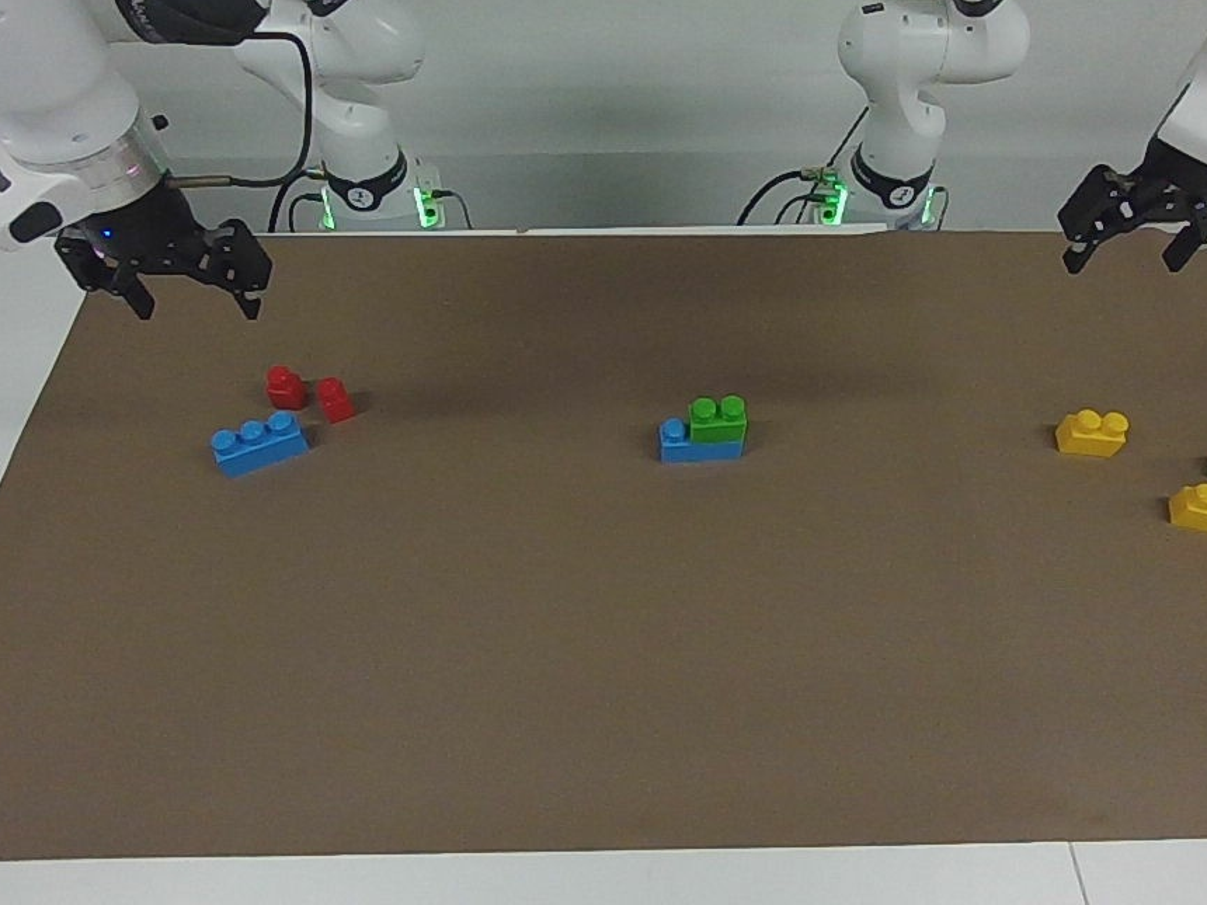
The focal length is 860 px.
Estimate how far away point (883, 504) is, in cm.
99.5
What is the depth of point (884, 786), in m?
0.820
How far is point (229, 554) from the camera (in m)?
0.943
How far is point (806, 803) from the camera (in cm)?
80.8
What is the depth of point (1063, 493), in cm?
100.4
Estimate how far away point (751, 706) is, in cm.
86.0
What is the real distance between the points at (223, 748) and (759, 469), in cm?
62.9
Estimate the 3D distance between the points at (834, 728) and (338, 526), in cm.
57.2
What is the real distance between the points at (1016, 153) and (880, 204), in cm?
81.1
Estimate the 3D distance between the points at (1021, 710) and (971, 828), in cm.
13.1
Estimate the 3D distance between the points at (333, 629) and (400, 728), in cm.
13.2
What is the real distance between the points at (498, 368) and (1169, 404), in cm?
84.9
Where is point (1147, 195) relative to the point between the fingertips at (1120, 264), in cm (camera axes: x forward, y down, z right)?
-8.3, -4.0, -2.6
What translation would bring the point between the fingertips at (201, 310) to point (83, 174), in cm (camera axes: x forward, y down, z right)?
-19.6, -6.8, 2.3
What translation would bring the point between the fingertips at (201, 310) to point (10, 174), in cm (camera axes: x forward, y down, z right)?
-19.6, -6.8, -2.4
